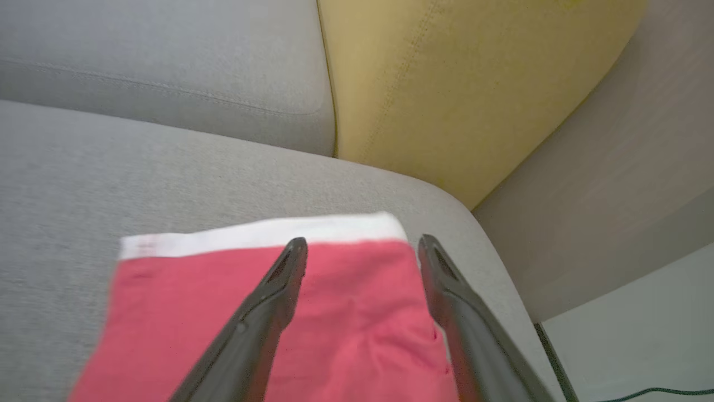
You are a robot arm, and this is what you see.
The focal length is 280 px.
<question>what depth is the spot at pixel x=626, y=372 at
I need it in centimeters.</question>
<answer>approx. 52.8 centimeters</answer>
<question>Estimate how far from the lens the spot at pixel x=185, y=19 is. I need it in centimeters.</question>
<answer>approx. 40.3 centimeters</answer>
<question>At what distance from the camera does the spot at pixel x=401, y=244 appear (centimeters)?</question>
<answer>approx. 24.5 centimeters</answer>
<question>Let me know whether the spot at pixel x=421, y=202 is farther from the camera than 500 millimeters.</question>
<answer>no</answer>
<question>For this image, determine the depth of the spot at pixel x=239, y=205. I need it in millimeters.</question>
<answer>approx. 224 millimeters</answer>
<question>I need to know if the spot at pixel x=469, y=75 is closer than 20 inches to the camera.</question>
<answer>yes</answer>
